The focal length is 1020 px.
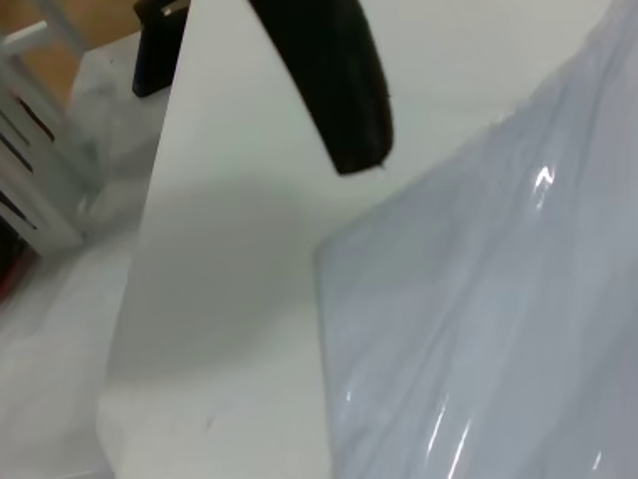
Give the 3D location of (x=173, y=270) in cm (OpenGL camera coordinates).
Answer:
(-6.8, -1.4, -47.1)

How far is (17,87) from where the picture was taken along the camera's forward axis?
1.22 metres

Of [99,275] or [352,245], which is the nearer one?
[352,245]

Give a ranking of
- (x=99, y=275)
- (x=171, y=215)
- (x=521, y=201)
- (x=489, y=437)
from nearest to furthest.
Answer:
(x=489, y=437), (x=521, y=201), (x=171, y=215), (x=99, y=275)

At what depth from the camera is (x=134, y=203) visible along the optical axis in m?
1.10

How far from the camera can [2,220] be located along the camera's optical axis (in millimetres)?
1159

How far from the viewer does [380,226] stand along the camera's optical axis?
414 mm

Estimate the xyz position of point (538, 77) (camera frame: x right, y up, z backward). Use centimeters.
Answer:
(9.2, 6.7, -43.3)

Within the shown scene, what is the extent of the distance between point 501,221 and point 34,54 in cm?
124.3

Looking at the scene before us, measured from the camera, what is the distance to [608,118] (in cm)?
37.1

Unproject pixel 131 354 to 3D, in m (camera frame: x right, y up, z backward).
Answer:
(-0.083, -0.051, -0.447)

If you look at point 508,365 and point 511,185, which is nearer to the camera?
point 508,365

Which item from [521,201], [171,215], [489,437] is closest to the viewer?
[489,437]

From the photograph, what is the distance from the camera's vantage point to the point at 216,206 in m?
0.49

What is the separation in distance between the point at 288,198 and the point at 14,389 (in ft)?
2.02

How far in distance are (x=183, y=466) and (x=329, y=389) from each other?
0.07 metres

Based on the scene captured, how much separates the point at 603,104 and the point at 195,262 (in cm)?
19.4

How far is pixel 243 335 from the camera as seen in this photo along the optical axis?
41.9 cm

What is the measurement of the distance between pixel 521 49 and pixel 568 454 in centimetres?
21.2

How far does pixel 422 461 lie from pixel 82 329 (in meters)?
0.72

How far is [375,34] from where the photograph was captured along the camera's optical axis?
1.691ft

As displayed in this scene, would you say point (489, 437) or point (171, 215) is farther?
point (171, 215)

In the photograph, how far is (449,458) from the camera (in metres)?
0.32
